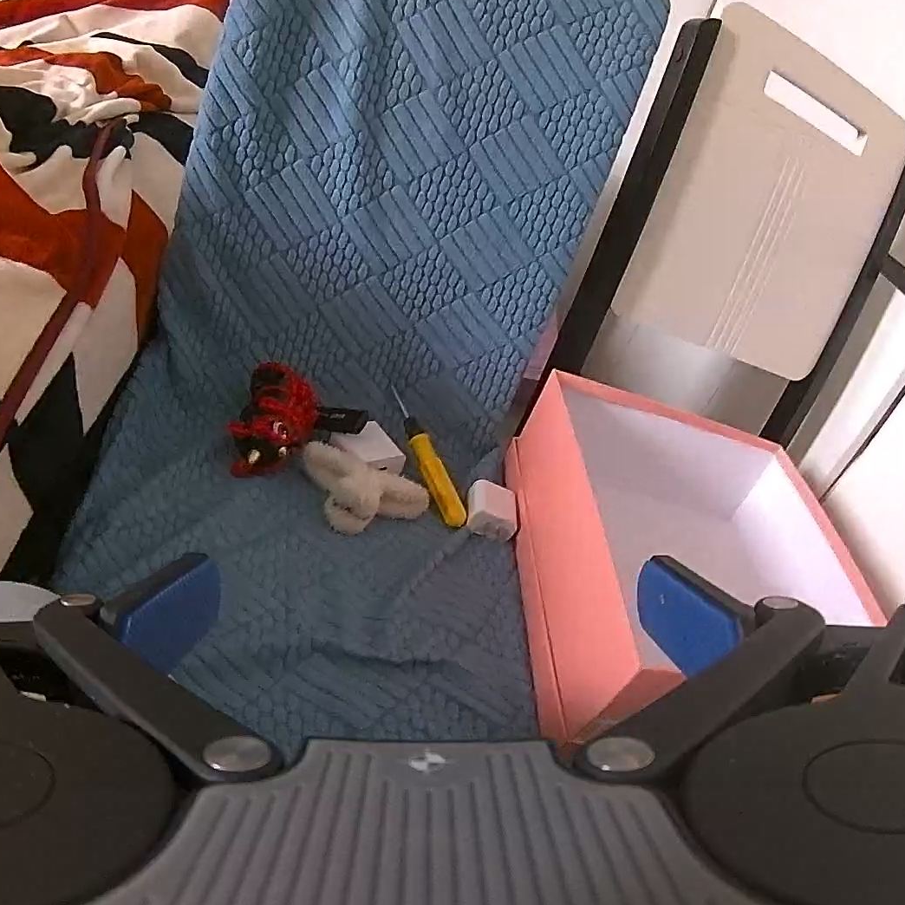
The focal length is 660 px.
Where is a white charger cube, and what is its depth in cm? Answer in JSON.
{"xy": [491, 505], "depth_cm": 59.1}
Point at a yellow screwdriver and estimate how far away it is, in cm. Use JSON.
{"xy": [443, 493], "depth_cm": 59.5}
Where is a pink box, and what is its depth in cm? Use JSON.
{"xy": [616, 478], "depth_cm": 71.7}
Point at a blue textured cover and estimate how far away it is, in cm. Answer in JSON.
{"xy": [439, 43], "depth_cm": 49.5}
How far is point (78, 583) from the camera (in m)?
0.397
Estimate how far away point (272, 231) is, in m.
0.560
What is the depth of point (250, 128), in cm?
50.8
